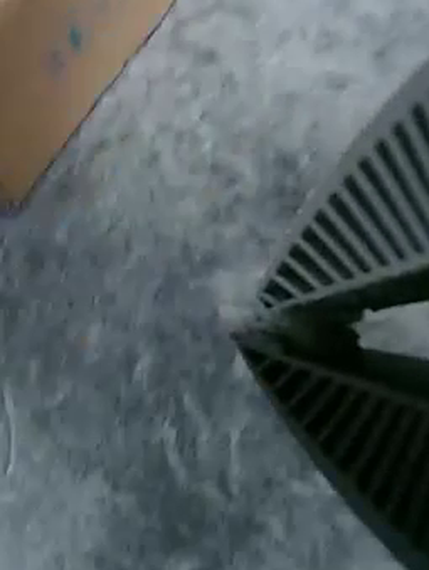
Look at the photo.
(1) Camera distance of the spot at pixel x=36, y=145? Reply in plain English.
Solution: The spot at pixel x=36, y=145 lies at roughly 8.4 inches from the camera.
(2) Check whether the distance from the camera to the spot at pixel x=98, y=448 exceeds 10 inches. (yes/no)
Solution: No.
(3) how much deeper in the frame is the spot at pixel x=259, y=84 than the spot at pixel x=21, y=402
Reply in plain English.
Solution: Seen from the camera, the spot at pixel x=259, y=84 lies further off than the spot at pixel x=21, y=402 by about 1.2 inches.
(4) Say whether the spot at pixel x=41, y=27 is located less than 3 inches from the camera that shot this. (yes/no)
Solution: No.
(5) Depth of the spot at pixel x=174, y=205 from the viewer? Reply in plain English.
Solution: The z-distance from the camera to the spot at pixel x=174, y=205 is 8.2 inches.
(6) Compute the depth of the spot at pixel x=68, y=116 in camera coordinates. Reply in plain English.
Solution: The distance between the lens and the spot at pixel x=68, y=116 is 8.7 inches.
